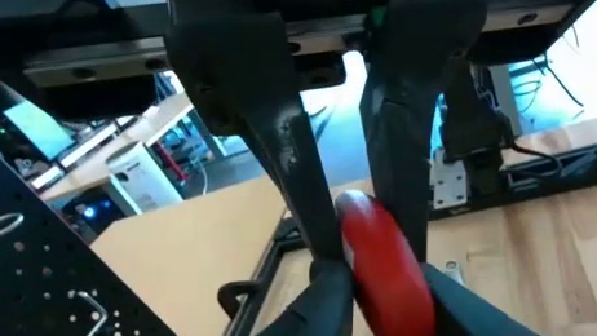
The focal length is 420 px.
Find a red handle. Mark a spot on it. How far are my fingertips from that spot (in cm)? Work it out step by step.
Where the fingertips would meet: at (385, 282), depth ≈ 11.0 cm
Red handle: at (392, 291), depth ≈ 8.5 cm
Ahead = object depth - fingertip depth = 8.5 - 11.0 = -2.5 cm
Right of the fingertips ≈ -0.1 cm
Down from the fingertips ≈ -0.2 cm
Distance = √(ahead² + right² + down²) = √((-2.5)² + (-0.1)² + (-0.2)²) = 2.5 cm
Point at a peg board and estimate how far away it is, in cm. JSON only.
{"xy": [10, 315], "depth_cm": 26.8}
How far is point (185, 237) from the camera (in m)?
1.01
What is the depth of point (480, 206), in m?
0.62
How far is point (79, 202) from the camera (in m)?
2.69
